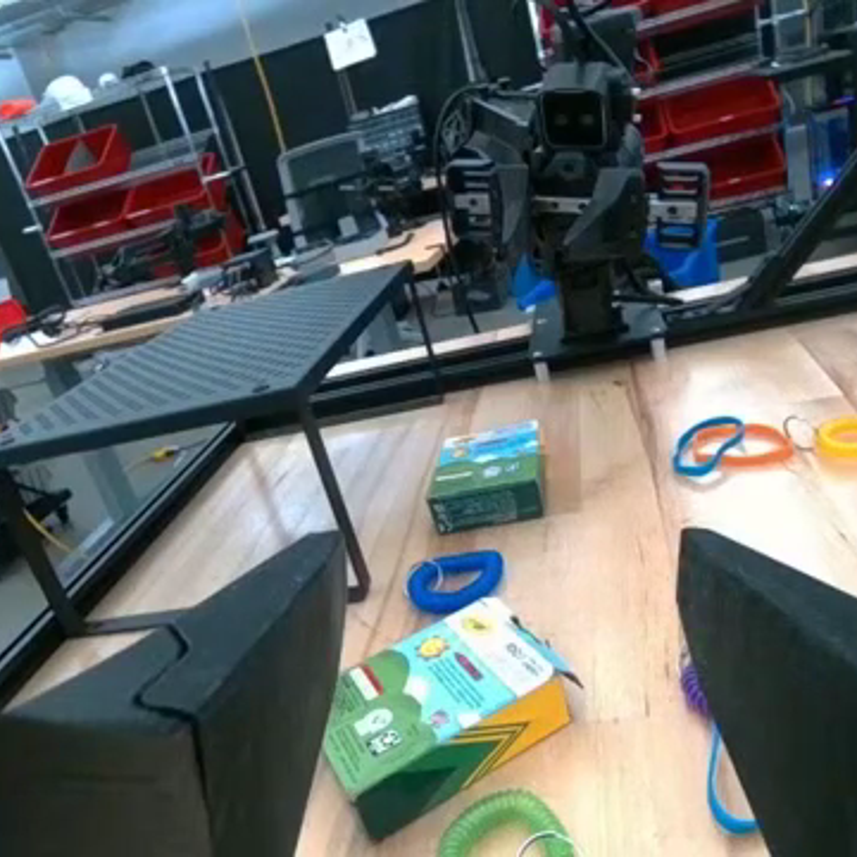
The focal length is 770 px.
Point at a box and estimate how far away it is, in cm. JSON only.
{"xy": [453, 701], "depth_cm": 31.7}
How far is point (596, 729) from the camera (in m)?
0.317
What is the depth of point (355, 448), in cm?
68.7
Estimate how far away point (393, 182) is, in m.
2.561
